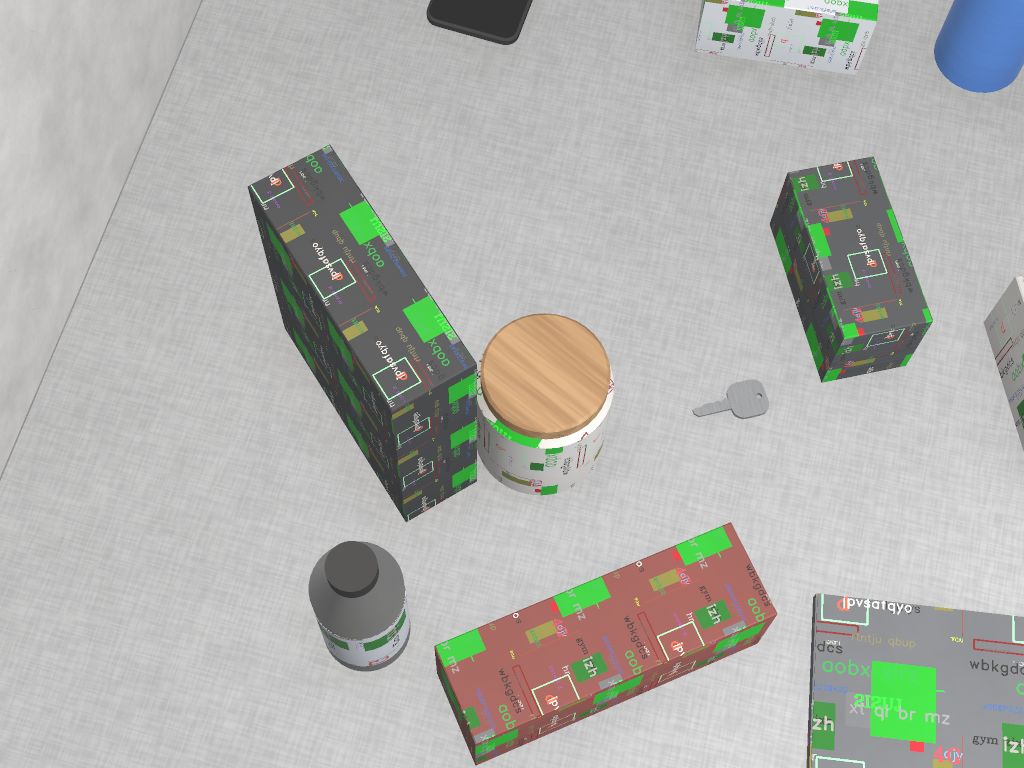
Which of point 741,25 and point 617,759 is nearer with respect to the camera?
point 617,759

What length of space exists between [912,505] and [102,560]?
54.0 cm

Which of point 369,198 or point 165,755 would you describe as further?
point 369,198

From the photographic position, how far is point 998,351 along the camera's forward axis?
3.607 ft

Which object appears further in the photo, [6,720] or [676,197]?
[676,197]

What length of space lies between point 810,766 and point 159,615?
42.5 centimetres

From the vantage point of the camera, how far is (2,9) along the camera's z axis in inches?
48.56

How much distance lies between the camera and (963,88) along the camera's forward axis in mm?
1196

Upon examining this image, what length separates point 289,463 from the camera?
106.8 centimetres

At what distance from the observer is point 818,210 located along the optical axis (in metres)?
1.068

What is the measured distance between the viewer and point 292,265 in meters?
0.926

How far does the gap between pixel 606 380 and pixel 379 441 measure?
14.4 cm

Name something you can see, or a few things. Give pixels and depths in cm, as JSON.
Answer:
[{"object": "box", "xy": [603, 642], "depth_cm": 94.7}]

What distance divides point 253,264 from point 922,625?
52.0cm

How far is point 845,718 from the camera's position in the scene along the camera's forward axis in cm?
99.6

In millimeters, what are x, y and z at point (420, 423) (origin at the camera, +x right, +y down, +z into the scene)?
(-53, 23, 913)

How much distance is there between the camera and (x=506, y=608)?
40.59 inches

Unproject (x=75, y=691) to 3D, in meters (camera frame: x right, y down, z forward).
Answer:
(-0.277, 0.195, 1.004)
